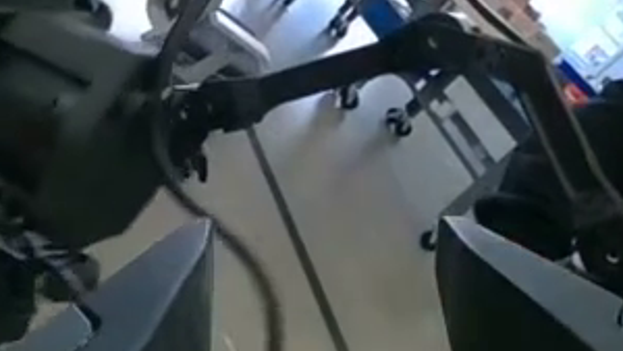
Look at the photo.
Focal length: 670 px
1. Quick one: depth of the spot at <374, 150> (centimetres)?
402.2 cm
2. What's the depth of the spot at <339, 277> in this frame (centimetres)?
279.3 cm
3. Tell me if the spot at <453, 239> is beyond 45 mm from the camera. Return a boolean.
True
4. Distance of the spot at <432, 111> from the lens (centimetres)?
444.8 cm
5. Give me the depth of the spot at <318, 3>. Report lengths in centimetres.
488.8 cm
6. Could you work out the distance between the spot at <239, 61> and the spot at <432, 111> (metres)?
2.443 m
